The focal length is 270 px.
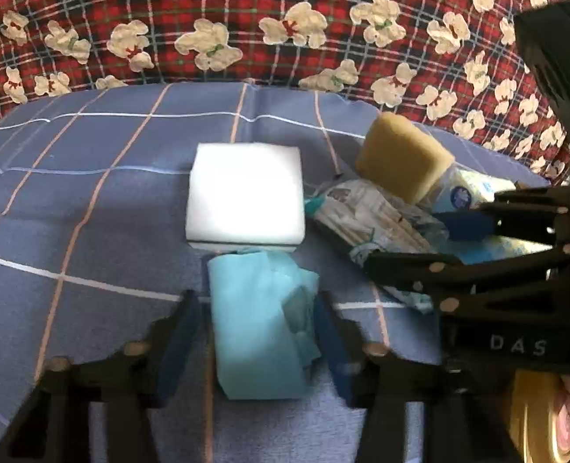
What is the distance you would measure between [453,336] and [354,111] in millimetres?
296

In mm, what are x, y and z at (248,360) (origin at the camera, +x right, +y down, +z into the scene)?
(-14, 53, 100)

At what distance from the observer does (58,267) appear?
11.1 centimetres

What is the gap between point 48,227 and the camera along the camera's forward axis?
12.3cm

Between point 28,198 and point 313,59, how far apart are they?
32.7 centimetres

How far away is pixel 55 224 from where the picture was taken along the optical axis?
126 millimetres

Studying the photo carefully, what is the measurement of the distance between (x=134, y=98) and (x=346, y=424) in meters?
0.34

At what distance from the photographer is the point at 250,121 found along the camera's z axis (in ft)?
0.78

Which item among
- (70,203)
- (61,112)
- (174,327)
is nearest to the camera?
(174,327)

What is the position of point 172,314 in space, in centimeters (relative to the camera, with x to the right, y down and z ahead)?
(-4.1, 3.1, 9.0)

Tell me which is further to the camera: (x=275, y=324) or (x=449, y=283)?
(x=275, y=324)

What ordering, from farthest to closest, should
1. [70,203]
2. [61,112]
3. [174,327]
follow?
1. [61,112]
2. [70,203]
3. [174,327]

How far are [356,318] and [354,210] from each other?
0.198 feet

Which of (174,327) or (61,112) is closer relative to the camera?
(174,327)

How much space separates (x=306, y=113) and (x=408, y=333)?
0.23m

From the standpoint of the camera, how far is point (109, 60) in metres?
0.23

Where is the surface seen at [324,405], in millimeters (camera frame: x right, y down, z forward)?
(20, 78, 102)

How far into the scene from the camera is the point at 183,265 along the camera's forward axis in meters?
0.13

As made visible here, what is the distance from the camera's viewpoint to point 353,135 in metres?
0.26

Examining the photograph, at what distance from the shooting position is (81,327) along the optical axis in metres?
0.10

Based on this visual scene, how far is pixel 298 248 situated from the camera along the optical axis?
0.15 meters

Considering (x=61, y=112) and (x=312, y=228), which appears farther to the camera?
(x=61, y=112)

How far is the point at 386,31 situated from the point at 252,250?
30.7cm
